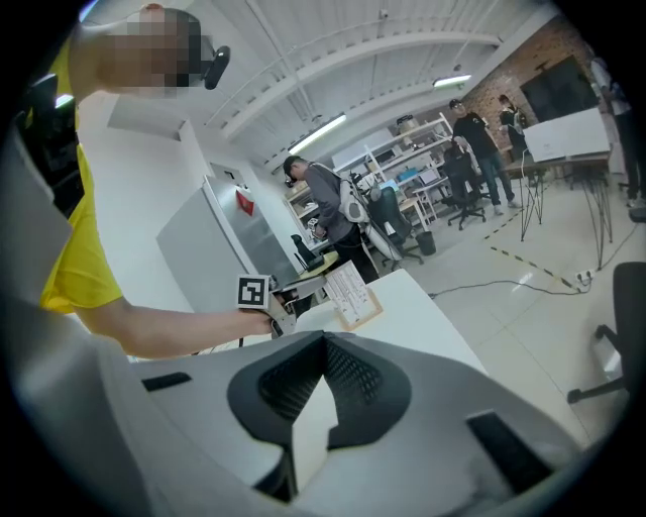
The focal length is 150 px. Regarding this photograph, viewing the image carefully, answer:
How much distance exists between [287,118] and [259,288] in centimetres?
295.4

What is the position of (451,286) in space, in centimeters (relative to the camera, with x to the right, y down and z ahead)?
(118.6, 28.3, 116.0)

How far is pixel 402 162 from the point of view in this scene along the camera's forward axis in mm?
2690

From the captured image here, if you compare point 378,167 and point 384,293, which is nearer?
point 384,293

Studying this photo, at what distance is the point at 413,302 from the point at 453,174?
7.682 feet

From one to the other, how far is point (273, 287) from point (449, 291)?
151.4 centimetres

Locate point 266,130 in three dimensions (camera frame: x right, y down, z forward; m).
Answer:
(-0.956, -2.112, 2.069)

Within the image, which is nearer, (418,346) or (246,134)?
(418,346)

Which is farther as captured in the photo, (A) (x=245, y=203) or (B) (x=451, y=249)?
(B) (x=451, y=249)

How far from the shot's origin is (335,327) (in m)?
0.391

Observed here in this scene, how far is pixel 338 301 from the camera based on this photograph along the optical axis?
344 millimetres

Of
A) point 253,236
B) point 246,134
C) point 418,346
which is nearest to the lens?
point 418,346

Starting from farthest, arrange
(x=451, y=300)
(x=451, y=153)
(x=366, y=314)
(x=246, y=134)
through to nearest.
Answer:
(x=246, y=134), (x=451, y=153), (x=451, y=300), (x=366, y=314)

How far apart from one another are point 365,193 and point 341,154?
112.39 inches

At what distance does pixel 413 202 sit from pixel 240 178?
219.8cm

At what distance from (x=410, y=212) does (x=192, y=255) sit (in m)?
3.425

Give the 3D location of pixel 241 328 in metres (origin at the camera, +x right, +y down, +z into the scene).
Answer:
(-0.160, 0.143, 0.261)

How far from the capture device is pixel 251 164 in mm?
2584

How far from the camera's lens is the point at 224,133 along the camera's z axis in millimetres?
1517

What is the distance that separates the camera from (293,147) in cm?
230.0

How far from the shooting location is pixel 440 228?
223.7 centimetres

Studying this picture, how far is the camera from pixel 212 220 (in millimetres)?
625

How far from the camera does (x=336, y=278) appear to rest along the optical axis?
343 mm
